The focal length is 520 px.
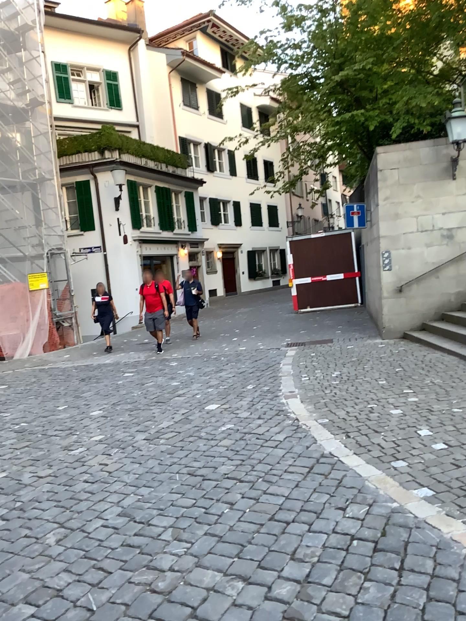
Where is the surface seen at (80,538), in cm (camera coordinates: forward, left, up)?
(290, 85, -132)

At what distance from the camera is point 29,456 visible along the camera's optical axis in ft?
14.4

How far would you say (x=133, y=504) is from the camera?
3291 millimetres

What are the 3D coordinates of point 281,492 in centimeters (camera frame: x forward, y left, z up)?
(330, -32, -121)

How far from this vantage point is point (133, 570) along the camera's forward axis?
255cm

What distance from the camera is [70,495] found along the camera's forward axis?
11.6 feet

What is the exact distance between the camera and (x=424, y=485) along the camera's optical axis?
10.5 ft

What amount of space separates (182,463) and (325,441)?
1167 millimetres

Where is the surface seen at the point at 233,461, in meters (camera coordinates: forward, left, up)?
(3.94, -0.01, -1.20)

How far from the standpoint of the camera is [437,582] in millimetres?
2256

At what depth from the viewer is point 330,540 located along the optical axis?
2.65 meters

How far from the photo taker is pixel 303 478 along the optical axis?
138 inches

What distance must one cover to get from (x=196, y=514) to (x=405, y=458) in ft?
5.09

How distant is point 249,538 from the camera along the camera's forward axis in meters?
2.75
